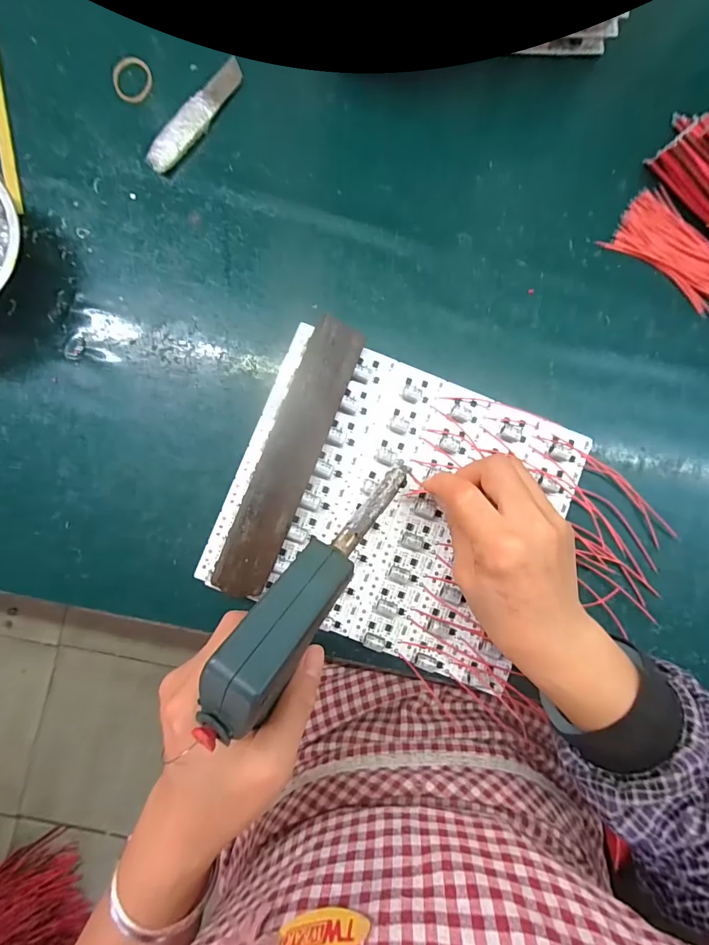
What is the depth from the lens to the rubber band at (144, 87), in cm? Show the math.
Edge pixels: (132, 56), (132, 105)
Physical size across the view: about 3.7 cm
Apparent size = 105 - 56 = 49 px
Focal length: about 410 px
Depth = focal length * physical size / apparent size = 410 * 3.7 / 49 = 31.0 cm
